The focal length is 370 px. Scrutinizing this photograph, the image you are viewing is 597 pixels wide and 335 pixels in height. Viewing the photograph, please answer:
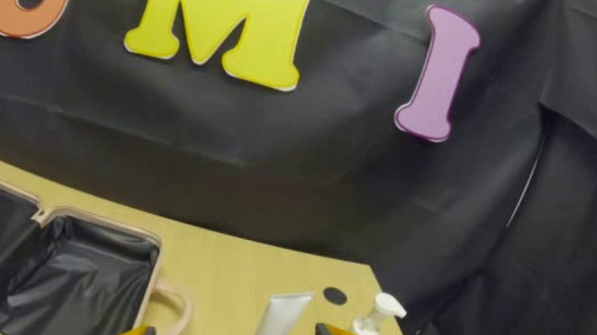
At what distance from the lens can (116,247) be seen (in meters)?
0.595

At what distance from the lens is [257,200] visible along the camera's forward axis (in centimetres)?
84.2

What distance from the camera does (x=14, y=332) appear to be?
34.2cm

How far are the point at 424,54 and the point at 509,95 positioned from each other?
28.4cm

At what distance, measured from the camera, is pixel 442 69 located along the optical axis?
2.571 ft

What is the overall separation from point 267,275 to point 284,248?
0.483ft

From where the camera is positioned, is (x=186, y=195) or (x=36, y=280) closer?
(x=36, y=280)

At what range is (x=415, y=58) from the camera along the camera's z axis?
77.3 centimetres

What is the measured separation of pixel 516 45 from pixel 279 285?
88.4 cm

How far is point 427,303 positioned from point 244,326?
70.4 centimetres

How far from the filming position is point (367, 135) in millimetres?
817

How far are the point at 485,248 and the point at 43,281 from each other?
111.3cm

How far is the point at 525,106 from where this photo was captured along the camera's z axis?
86.7 centimetres

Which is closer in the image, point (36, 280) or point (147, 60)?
point (36, 280)

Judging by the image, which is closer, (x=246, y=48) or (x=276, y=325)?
(x=276, y=325)

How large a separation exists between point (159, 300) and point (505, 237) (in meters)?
0.975

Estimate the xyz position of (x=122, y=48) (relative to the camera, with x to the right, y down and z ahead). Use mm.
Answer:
(-363, -305, 705)

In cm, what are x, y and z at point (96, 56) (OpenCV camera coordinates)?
(-42.9, -29.4, 70.4)

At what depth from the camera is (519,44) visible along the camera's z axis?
0.803 meters

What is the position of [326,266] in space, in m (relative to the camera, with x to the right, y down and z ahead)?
(0.074, 0.266, 0.870)

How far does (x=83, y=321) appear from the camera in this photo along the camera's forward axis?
1.404ft
